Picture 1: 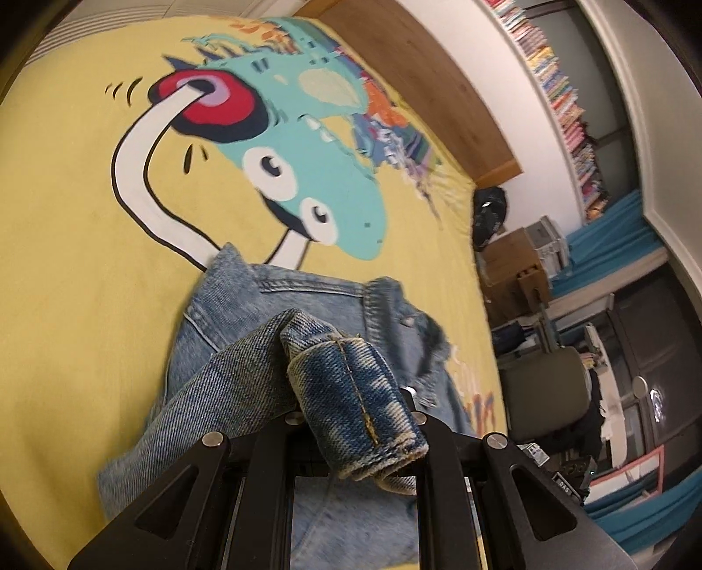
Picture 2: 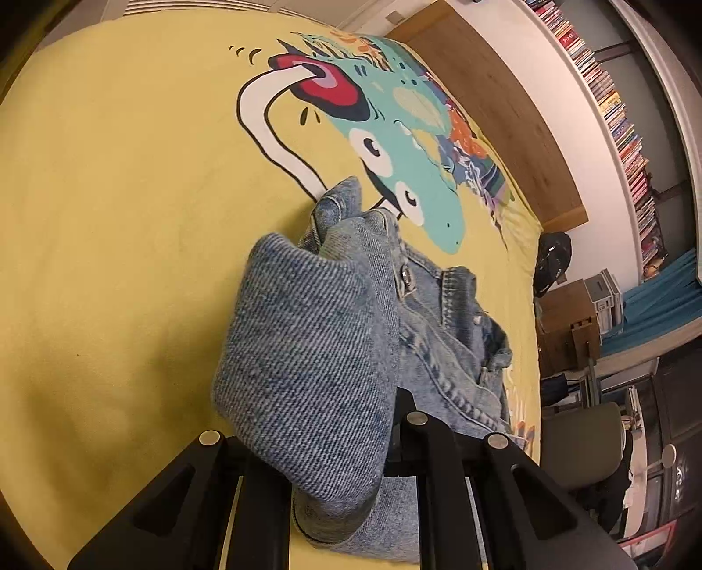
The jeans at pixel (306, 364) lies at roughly 0.06m from the camera.
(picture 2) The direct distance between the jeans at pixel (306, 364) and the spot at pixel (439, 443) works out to 0.04m.
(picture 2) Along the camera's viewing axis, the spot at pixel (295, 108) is 0.26m out.
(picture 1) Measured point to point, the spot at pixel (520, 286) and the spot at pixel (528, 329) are 0.34m apart.
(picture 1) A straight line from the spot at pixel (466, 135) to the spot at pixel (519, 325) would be 1.31m long.
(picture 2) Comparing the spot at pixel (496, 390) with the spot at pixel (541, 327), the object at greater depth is the spot at pixel (541, 327).
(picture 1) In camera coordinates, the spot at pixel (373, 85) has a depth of 0.87m.
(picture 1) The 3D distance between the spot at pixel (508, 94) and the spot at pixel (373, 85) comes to 0.88m.
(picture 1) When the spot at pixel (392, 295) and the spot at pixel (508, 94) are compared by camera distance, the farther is the spot at pixel (508, 94).
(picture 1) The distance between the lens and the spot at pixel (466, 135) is 1.26m.
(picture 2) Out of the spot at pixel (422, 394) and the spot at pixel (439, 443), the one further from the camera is the spot at pixel (422, 394).
